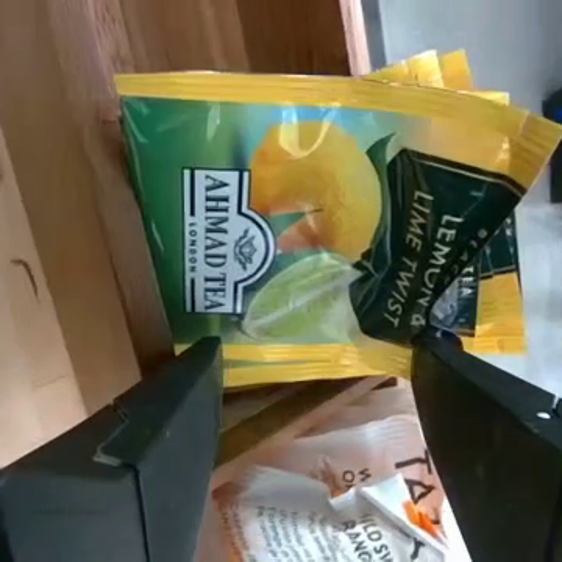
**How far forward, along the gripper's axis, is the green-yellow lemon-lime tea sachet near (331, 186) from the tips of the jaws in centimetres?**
0.9 cm.

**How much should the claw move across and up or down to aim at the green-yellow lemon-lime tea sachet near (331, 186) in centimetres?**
Right: 0.0 cm / up: 3.7 cm.

